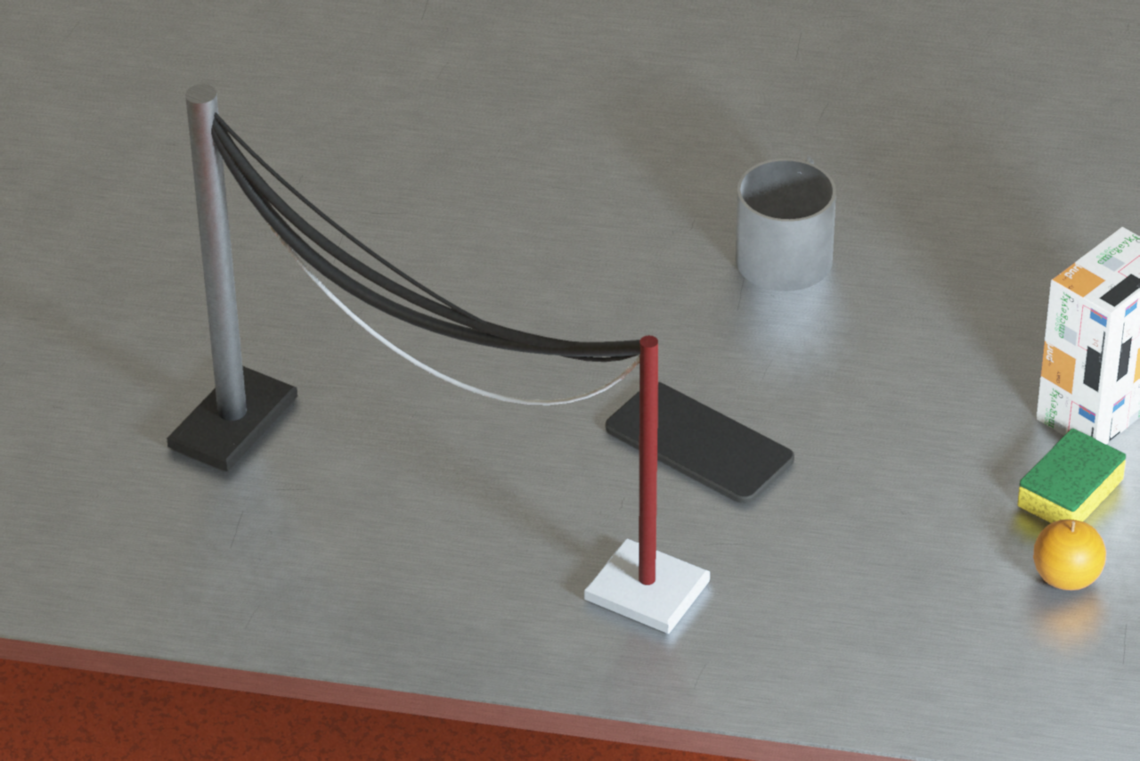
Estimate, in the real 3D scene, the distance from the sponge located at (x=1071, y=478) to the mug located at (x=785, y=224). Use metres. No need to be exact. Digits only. 0.4
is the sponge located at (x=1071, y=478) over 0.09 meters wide No
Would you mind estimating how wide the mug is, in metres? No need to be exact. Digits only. 0.1
